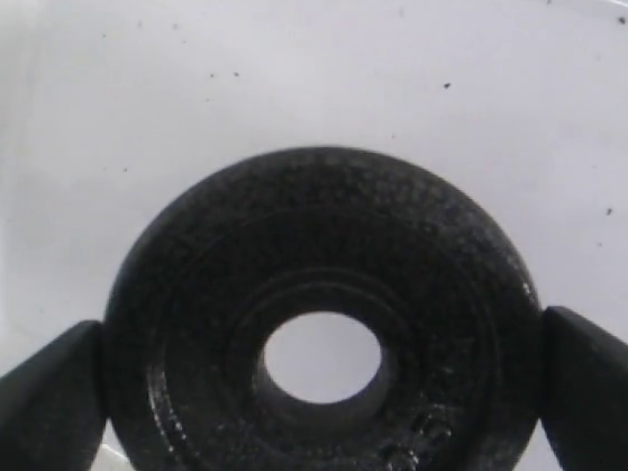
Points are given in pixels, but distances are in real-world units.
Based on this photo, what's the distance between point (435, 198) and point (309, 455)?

5.8cm

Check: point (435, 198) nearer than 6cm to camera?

nope

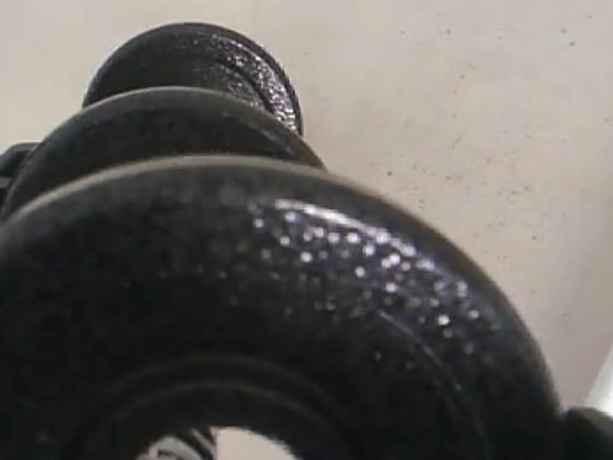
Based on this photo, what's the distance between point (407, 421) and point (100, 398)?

3.3cm

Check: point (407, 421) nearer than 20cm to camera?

yep

